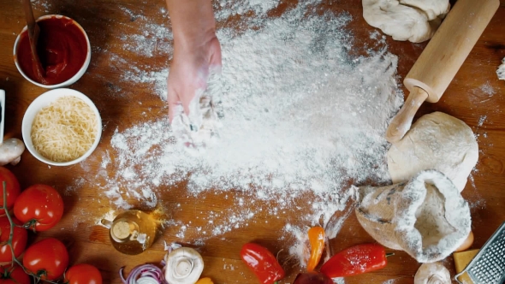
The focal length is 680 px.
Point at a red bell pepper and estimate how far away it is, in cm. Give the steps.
Pixel: (355, 261)
Edges: (321, 269), (385, 253)
Size in the image = √((385 - 321)² + (269 - 253)²) = 66 px
Physical size ≈ 9.9 cm
Depth = focal length × physical size / size in the image = 680 × 9.9 / 66 = 102.0 cm
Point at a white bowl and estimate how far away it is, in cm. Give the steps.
Pixel: (45, 103)
Edges: (22, 122), (101, 122)
Size in the image = 101 - 22 = 79 px
Physical size ≈ 11.7 cm
Depth = focal length × physical size / size in the image = 680 × 11.7 / 79 = 100.7 cm
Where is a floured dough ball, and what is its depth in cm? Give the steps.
Pixel: (435, 150)
Edges: (388, 157), (476, 143)
Size in the image = √((476 - 388)² + (157 - 143)²) = 89 px
Physical size ≈ 13.2 cm
Depth = focal length × physical size / size in the image = 680 × 13.2 / 89 = 100.9 cm
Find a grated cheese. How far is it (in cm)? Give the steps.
Pixel: (64, 129)
Edges: (38, 151), (90, 107)
Size in the image = √((90 - 38)² + (151 - 107)²) = 68 px
Physical size ≈ 10.2 cm
Depth = focal length × physical size / size in the image = 680 × 10.2 / 68 = 102.0 cm
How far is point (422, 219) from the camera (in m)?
0.967
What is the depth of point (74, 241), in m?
1.045
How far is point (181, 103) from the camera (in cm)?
99.3
